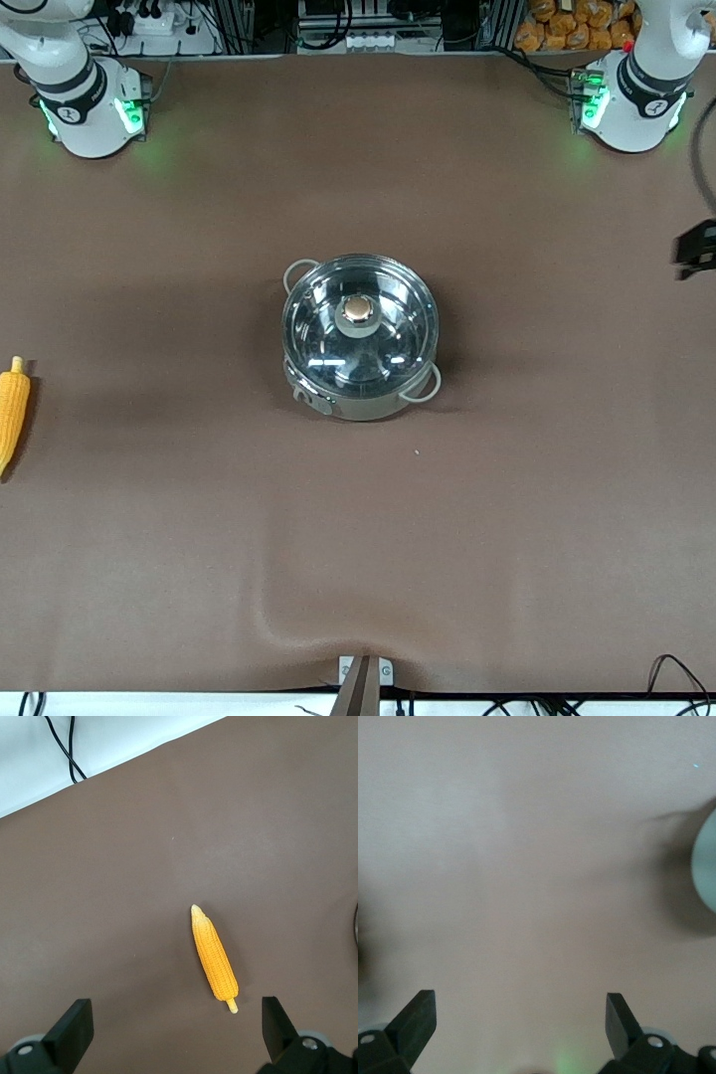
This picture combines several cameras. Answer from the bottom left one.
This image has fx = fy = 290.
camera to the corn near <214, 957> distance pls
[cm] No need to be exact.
About 51 cm.
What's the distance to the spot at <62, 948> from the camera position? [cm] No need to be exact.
About 57 cm.
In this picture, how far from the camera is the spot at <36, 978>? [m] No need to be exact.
About 0.58 m.
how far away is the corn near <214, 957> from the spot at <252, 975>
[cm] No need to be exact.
About 9 cm.
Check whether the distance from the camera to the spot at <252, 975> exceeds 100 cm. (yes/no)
No.
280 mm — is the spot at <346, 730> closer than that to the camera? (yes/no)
No.
